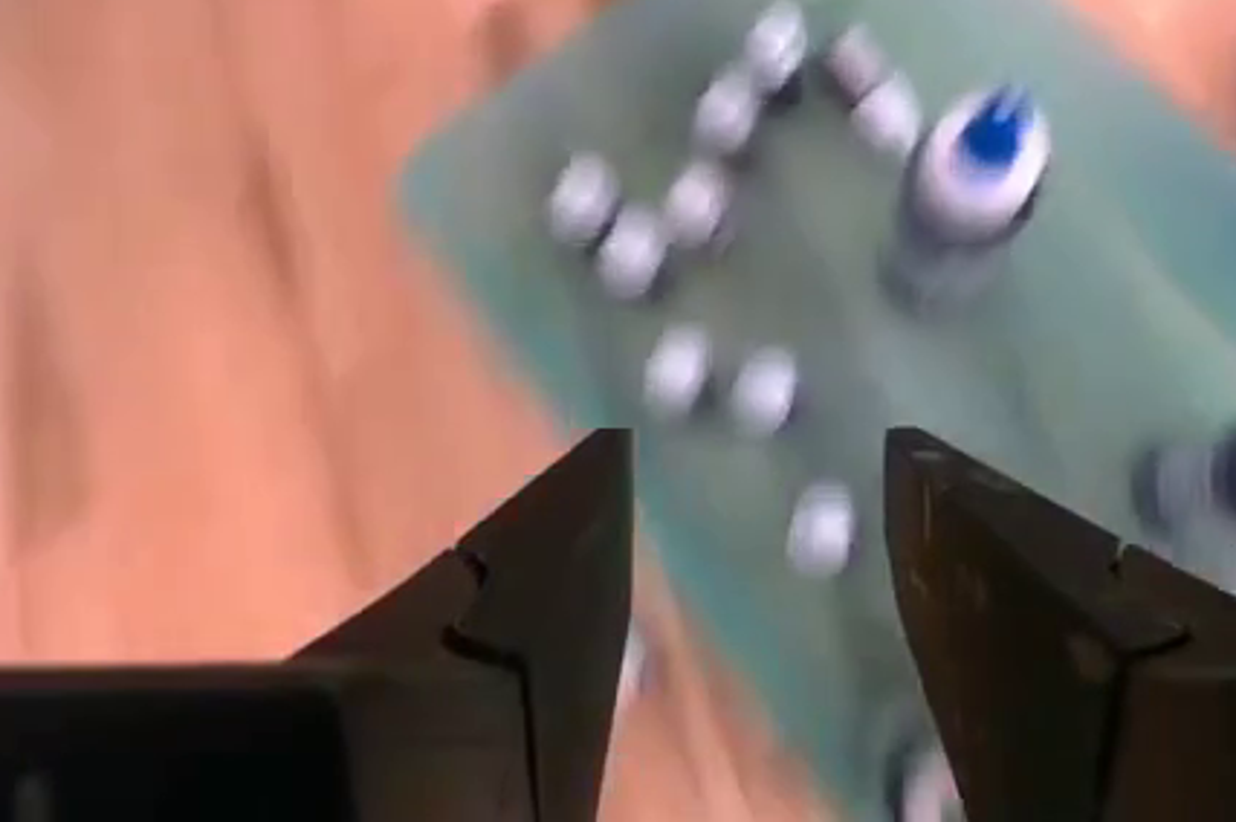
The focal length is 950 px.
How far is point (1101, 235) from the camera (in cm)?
30.5
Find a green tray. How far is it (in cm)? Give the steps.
Position in the image: (1179, 314)
Edges: (670, 568), (1222, 152)
Apparent size = √((1222 − 670)² + (568 − 152)²) = 691 px
True size ≈ 22.4 cm
Distance from the camera = focal length × true size / apparent size = 950 × 22.4 / 691 = 30.8 cm
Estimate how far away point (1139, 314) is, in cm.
29.7
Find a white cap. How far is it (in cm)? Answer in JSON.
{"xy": [635, 247], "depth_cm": 27.8}
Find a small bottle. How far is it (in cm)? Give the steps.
Position in the image: (982, 154)
Edges: (906, 163), (1017, 232)
Apparent size = √((1017 − 906)² + (232 − 163)²) = 131 px
True size ≈ 3.1 cm
Distance from the camera = focal length × true size / apparent size = 950 × 3.1 / 131 = 22.5 cm
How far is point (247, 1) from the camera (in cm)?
36.9
